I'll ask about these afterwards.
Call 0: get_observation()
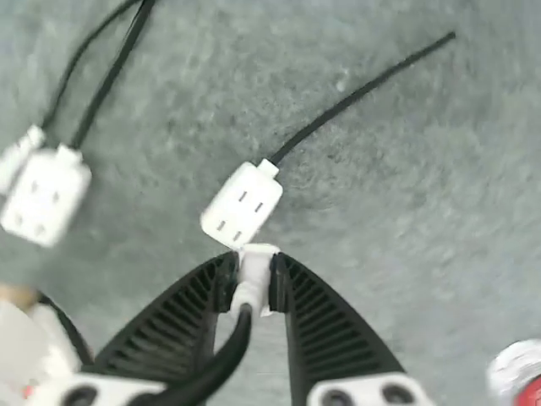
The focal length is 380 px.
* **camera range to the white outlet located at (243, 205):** 22.6 cm
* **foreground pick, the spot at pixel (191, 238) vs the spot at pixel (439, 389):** the spot at pixel (191, 238)
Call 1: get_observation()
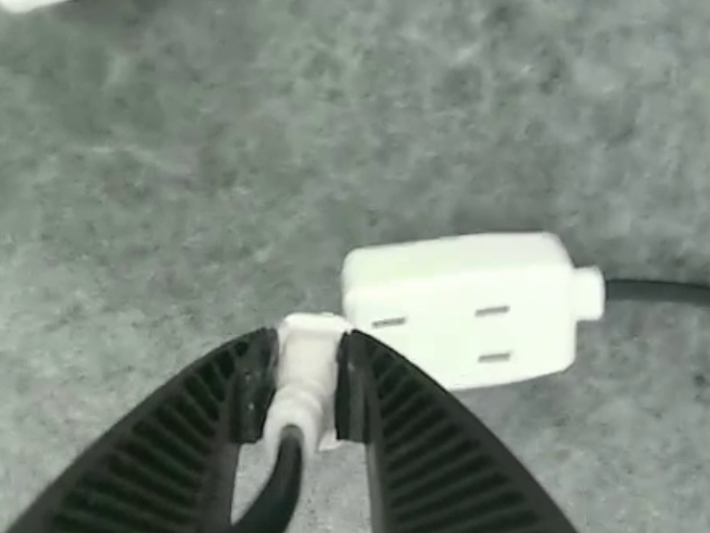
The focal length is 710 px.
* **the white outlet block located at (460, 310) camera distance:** 15.4 cm
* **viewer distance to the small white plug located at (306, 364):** 12.8 cm
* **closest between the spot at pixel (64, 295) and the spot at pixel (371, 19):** the spot at pixel (371, 19)
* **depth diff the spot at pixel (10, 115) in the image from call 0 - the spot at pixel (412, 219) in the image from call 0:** -6.0 cm
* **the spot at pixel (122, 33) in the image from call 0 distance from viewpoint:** 21.0 cm
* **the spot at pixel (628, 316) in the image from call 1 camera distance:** 17.8 cm
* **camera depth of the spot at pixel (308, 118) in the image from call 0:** 23.9 cm
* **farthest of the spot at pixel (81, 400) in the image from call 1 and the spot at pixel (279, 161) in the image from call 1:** the spot at pixel (81, 400) in the image from call 1
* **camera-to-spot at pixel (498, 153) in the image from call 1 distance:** 16.1 cm
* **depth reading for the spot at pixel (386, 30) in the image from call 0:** 23.1 cm
